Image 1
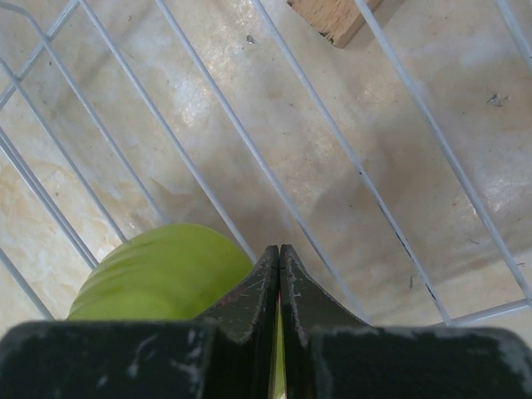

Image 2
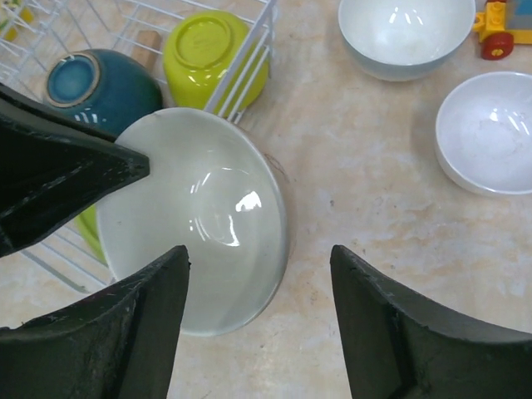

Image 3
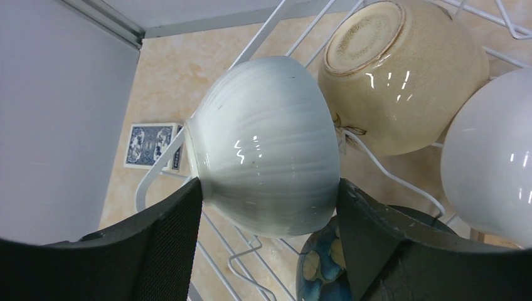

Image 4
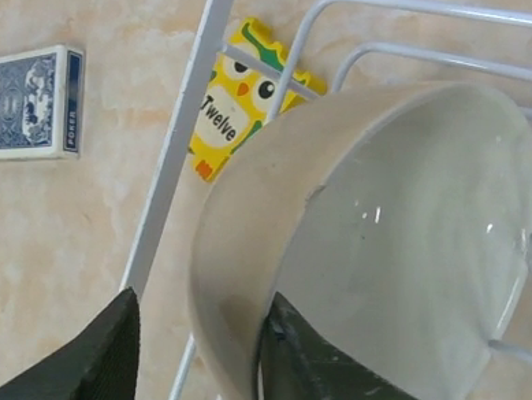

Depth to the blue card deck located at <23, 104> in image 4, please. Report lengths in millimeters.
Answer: 346 mm.
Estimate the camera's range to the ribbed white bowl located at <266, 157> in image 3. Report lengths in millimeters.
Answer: 130 mm.
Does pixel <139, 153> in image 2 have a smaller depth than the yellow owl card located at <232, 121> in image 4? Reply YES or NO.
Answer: YES.
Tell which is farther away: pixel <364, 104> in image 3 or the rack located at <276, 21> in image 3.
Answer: The rack located at <276, 21> in image 3.
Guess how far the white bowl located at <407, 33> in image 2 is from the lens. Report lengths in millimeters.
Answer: 378 mm.
